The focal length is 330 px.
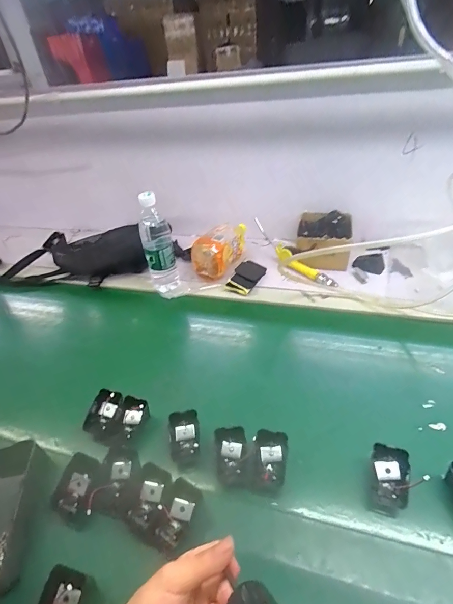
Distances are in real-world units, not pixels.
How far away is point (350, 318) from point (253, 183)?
47.1 cm

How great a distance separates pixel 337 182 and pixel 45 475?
86.2 cm

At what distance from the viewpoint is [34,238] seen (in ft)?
3.78

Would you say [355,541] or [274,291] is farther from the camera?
[274,291]

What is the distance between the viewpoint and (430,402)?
19.93 inches

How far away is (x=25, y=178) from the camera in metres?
0.93

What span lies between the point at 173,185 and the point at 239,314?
41.9 cm

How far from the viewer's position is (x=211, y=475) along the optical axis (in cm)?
45.0

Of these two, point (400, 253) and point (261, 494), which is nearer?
point (261, 494)

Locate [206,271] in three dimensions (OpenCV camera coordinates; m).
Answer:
(-0.047, -0.073, 0.788)

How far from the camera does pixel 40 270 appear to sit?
0.90m

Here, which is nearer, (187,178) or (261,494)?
(261,494)

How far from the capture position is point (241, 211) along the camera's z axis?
0.98m

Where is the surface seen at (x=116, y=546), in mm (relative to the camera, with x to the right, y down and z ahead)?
(-139, 307, 412)

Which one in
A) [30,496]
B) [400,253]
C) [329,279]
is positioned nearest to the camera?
[30,496]

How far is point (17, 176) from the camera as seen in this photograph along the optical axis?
0.92 m

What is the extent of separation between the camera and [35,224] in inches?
43.29

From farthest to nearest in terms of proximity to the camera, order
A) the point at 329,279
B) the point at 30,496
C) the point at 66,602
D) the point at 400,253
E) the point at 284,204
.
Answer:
the point at 284,204 > the point at 400,253 > the point at 329,279 > the point at 30,496 > the point at 66,602

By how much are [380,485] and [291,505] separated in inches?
4.53

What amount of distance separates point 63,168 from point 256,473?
2.910 feet

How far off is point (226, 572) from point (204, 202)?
867 millimetres

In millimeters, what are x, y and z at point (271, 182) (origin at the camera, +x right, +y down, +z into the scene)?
(124, -330, 902)

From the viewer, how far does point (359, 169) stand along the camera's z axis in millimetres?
800
